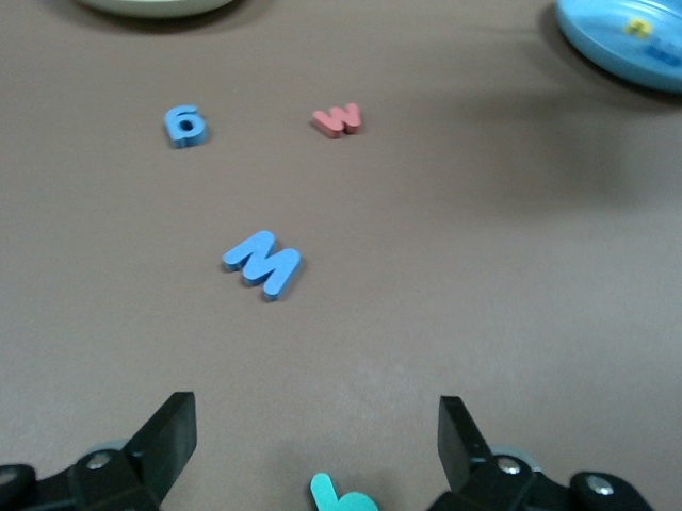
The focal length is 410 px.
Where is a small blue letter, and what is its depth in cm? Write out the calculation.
Location: (275, 270)
Endpoints: (240, 245), (289, 279)
Span in pixels = √((289 − 240)² + (279 − 245)²) = 60 px
Real span ≈ 3.5 cm
Distance = focal length × real span / span in pixels = 410 × 3.5 / 60 = 23.9 cm
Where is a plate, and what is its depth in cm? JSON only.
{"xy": [631, 37], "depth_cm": 42.6}
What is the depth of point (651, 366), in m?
0.232
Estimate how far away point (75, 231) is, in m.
0.235
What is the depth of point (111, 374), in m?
0.197
